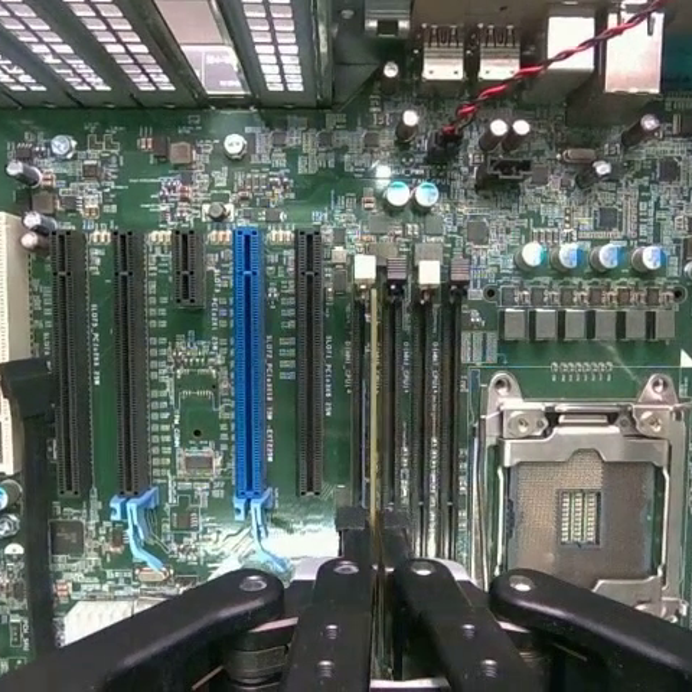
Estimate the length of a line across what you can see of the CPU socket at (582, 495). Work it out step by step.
True size ≈ 7.1 cm
Endpoints: (488, 494), (684, 497)
Size in the image = √((684 − 488)² + (497 − 494)²) = 196 px
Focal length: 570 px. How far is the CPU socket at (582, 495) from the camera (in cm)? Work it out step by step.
Distance from the camera = focal length × true size / size in the image = 570 × 7.1 / 196 = 20.6 cm
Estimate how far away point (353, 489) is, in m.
0.20
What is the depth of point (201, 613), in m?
0.09
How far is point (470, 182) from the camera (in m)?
0.20
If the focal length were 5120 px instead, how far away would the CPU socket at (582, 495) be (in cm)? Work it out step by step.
Distance from the camera = focal length × true size / size in the image = 5120 × 7.1 / 196 = 185.5 cm
